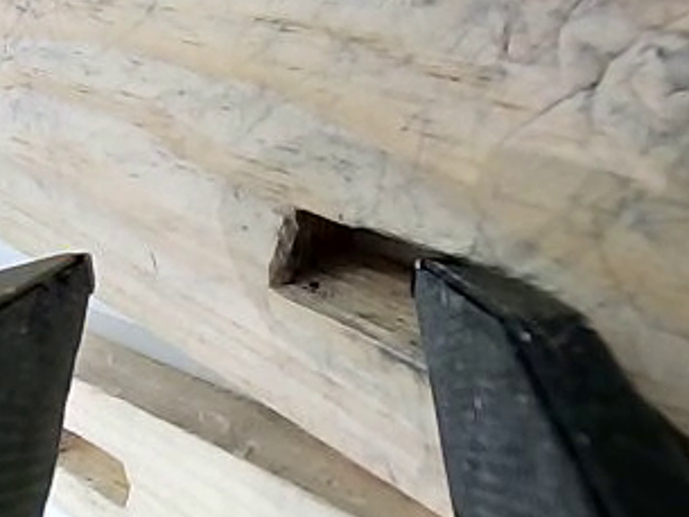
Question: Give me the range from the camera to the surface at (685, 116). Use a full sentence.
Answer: The surface at (685, 116) appears at a camera distance of 79 millimetres.

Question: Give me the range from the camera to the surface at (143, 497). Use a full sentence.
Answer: The surface at (143, 497) appears at a camera distance of 133 millimetres.

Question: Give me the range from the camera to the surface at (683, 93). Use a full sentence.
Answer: The surface at (683, 93) appears at a camera distance of 80 millimetres.

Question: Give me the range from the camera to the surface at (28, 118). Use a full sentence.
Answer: The surface at (28, 118) appears at a camera distance of 139 millimetres.

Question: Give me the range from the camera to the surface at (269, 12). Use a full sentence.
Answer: The surface at (269, 12) appears at a camera distance of 110 millimetres.

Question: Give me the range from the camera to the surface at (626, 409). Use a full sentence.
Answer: The surface at (626, 409) appears at a camera distance of 65 millimetres.

